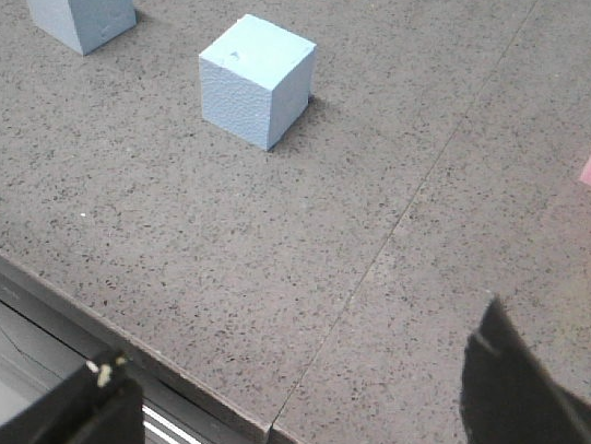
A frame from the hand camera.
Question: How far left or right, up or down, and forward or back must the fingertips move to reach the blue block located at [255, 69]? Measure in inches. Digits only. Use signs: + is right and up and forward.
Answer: -1.1, 1.9, 11.1

